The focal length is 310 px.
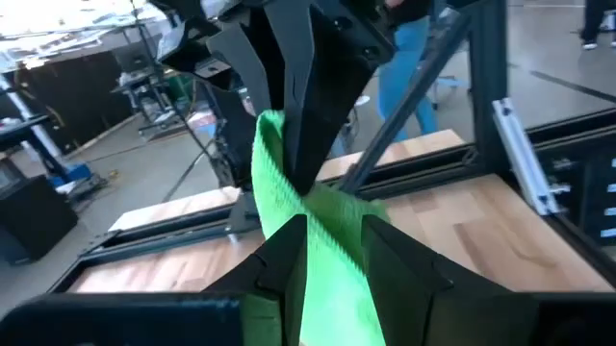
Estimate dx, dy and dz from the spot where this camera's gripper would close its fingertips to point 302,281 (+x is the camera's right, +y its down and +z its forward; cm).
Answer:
(-1.2, 1.0, -2.3)

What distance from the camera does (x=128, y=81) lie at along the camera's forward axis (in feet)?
16.028

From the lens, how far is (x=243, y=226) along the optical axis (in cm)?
50.7

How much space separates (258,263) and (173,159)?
4.205m

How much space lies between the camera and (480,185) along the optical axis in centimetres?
44.3

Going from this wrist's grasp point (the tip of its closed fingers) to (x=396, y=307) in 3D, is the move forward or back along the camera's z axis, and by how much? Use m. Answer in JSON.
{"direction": "back", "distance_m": 0.034}

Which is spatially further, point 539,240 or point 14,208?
point 14,208

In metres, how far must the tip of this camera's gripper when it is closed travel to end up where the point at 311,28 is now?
0.082

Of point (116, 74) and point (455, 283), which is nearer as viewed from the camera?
point (455, 283)

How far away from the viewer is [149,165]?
13.060 ft

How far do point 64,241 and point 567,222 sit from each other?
352.8 centimetres

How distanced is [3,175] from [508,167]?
410.5cm

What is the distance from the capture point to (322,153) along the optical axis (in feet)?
0.468

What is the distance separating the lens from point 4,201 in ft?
8.188

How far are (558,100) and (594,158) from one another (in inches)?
90.76

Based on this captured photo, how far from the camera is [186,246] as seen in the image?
547mm

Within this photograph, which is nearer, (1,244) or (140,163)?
(1,244)

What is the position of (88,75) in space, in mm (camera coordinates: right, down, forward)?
(-3257, -1466, 4513)

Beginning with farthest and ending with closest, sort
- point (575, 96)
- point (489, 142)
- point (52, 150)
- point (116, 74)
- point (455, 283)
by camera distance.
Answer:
point (116, 74)
point (52, 150)
point (575, 96)
point (489, 142)
point (455, 283)

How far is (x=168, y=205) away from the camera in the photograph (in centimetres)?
71.2

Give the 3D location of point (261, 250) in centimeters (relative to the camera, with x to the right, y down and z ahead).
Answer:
(-1.2, 1.8, 7.6)

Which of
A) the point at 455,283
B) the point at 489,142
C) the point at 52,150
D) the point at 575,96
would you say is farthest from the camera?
the point at 52,150

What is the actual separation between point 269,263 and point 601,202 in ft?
1.939

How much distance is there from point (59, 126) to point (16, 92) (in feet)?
1.791

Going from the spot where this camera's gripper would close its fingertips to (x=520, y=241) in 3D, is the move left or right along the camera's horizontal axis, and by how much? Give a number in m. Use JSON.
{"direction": "right", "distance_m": 0.222}

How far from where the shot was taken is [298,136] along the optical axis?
135 millimetres

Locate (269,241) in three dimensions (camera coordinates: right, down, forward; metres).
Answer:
(-0.011, 0.017, 0.082)
